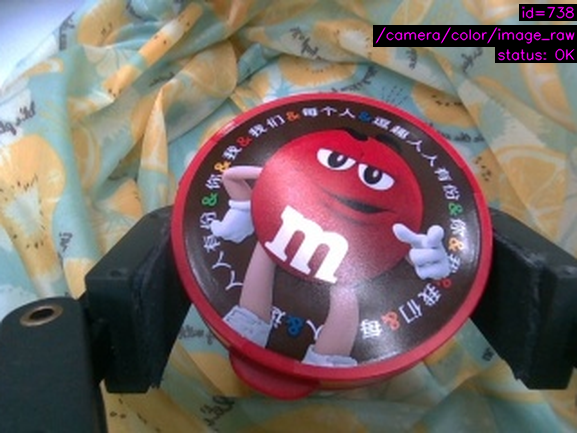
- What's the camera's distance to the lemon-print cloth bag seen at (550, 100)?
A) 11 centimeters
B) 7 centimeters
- A
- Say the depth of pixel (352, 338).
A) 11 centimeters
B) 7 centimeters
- B
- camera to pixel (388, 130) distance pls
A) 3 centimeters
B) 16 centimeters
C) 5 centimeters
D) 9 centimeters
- D
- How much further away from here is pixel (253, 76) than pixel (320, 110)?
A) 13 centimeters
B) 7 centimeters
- A
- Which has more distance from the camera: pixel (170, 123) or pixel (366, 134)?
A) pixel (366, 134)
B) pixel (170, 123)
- B
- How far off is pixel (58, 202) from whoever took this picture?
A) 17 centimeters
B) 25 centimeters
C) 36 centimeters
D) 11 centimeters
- D
